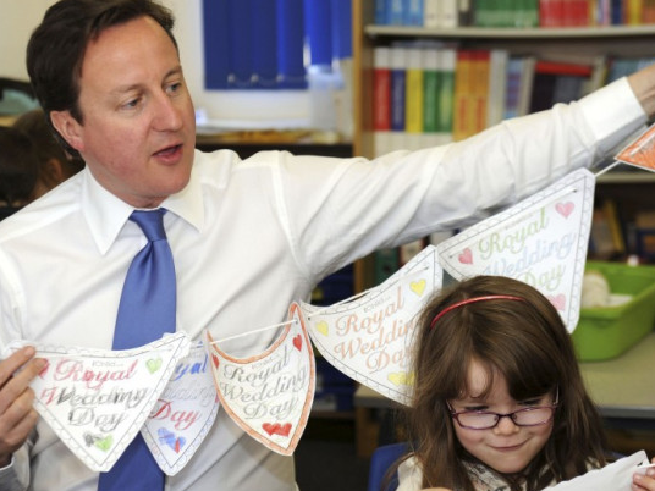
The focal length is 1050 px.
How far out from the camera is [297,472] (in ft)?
11.8

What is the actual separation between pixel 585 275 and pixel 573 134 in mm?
857

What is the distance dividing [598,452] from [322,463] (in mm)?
2211

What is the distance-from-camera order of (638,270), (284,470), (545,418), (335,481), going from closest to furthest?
1. (545,418)
2. (284,470)
3. (638,270)
4. (335,481)

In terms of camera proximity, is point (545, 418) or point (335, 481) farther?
point (335, 481)

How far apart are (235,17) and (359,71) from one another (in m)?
0.72

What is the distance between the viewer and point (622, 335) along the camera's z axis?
2307 mm

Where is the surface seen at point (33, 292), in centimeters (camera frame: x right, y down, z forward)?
(-47, 8, 169)

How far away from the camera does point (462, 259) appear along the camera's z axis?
172cm

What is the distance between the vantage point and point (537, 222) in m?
1.69

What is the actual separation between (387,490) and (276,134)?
7.72ft

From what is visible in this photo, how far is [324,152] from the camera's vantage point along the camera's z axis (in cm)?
373

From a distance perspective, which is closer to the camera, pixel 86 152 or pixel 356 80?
pixel 86 152

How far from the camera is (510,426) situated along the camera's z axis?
4.77 feet

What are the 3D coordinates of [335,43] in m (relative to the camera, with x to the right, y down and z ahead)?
(0.03, -0.78, 4.07)

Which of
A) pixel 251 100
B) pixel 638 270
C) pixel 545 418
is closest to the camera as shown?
pixel 545 418

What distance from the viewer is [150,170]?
65.4 inches

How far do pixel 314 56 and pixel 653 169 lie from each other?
101 inches

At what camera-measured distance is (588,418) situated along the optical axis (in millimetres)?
1562

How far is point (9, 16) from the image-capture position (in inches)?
168

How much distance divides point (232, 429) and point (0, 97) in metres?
2.51

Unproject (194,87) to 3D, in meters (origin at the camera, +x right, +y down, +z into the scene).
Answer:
(-0.53, -0.64, 4.25)

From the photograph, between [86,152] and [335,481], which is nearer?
[86,152]
